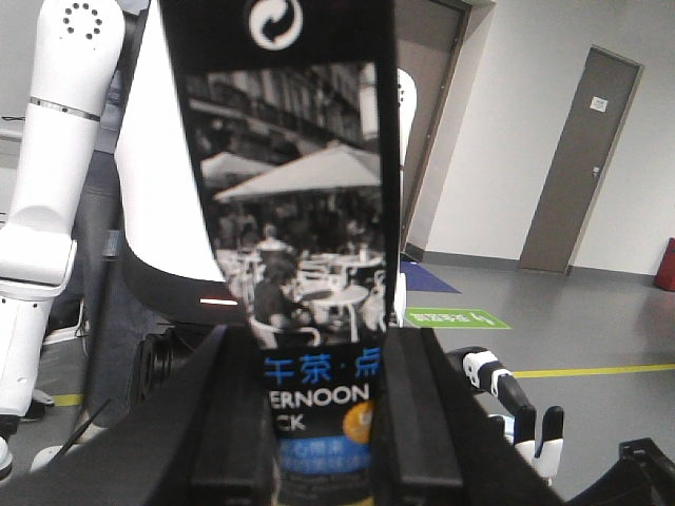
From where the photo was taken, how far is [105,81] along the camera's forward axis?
62.6 cm

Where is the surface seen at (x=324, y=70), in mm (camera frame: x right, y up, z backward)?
(0, 21, -70)

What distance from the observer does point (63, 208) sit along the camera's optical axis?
2.121ft

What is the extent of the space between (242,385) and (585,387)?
2.988m

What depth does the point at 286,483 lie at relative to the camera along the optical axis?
0.100 meters

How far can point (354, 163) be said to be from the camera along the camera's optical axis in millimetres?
76

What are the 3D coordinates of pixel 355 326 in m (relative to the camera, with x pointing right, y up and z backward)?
(0.005, -0.016, -0.087)

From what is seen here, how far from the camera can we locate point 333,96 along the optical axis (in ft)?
0.235

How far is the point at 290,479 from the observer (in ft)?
0.326

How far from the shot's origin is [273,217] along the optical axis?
7.7 cm

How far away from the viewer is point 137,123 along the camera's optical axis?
60.9 cm

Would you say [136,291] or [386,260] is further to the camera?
[136,291]

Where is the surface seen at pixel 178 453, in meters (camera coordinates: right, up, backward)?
(-0.020, -0.030, -0.070)

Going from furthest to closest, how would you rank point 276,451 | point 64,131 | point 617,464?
point 64,131 > point 617,464 > point 276,451

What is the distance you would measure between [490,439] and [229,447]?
39mm

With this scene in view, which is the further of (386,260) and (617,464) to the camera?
(617,464)

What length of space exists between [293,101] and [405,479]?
5.4 cm

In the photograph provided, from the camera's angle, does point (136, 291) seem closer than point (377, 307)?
No

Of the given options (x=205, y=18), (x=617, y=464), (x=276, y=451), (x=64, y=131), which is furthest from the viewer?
(x=64, y=131)

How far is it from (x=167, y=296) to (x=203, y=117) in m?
0.587

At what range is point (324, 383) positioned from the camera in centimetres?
9.1

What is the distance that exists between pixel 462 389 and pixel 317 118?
0.172 ft
